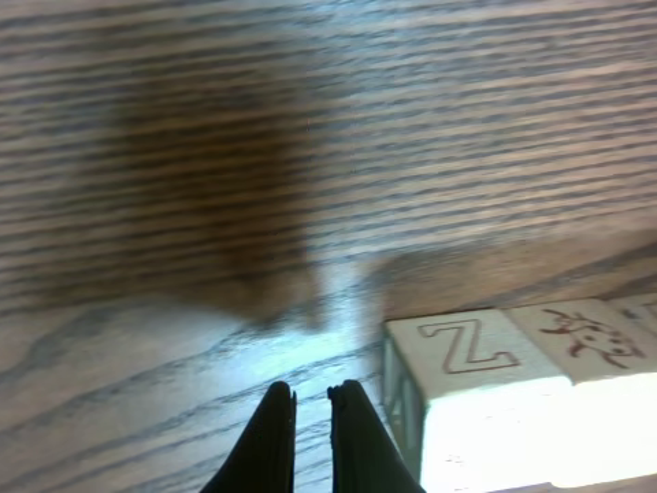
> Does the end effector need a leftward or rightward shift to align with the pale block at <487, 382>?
right
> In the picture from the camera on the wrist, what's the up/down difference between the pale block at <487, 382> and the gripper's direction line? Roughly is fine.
0.01 m up
